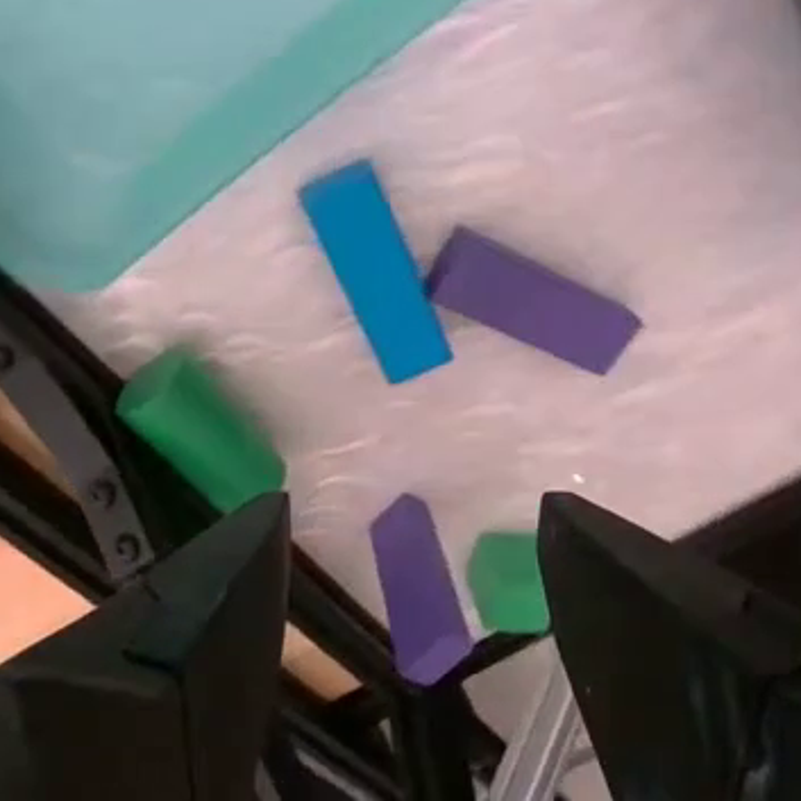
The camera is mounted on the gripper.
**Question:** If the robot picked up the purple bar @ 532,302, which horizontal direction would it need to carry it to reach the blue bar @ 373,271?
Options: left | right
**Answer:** left

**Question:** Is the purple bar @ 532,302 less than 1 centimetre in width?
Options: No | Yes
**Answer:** No

